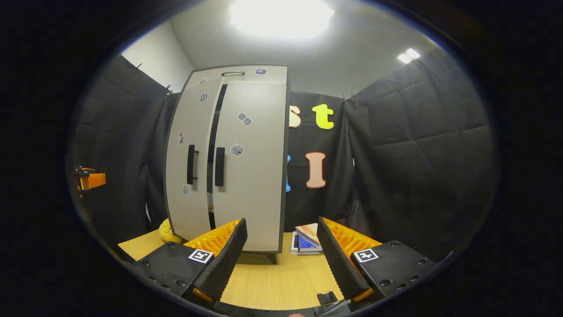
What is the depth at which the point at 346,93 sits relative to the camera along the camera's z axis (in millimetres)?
1229

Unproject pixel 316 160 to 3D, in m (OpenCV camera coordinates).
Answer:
(0.265, -0.017, 1.113)

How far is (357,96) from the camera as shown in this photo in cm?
101.3

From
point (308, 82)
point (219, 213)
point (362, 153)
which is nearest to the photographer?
point (219, 213)

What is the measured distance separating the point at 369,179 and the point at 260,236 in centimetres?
80.4

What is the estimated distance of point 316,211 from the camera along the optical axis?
1.067 m

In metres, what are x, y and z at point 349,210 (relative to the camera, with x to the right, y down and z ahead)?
(0.562, 0.469, 1.034)

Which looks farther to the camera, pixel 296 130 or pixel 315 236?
pixel 296 130

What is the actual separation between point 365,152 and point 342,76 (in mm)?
1006

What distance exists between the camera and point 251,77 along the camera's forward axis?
1.755ft

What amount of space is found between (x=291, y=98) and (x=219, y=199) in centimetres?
112.8

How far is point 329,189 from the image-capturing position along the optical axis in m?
1.106

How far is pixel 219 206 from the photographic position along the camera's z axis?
0.434 m

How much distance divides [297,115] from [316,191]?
0.738 metres

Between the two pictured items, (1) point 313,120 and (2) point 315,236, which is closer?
(2) point 315,236

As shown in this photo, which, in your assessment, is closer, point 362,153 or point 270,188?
point 270,188

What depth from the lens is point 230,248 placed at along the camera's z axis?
0.084m

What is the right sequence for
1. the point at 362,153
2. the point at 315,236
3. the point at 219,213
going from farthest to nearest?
the point at 362,153 > the point at 315,236 > the point at 219,213

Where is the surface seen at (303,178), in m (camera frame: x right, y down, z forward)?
(0.157, 0.147, 1.082)

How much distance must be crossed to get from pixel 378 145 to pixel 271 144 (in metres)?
0.716

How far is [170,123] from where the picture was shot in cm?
45.5

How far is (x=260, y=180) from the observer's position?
48.5 cm

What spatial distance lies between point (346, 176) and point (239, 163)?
0.932m
